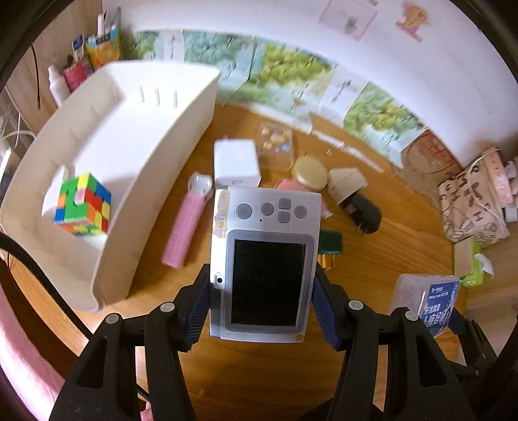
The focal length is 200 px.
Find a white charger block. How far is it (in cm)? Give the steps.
Position in the image: (236, 164)
Edge pixels: (214, 164), (258, 162)
Size in pixels = sqrt((258 - 214)^2 + (164 - 162)^2) = 44 px
Actual size: about 5.2 cm
Distance = focal length * actual size / size in pixels = 200 * 5.2 / 44 = 23.6 cm
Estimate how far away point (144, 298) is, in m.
0.181
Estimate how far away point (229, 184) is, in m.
0.232
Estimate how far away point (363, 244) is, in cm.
25.6
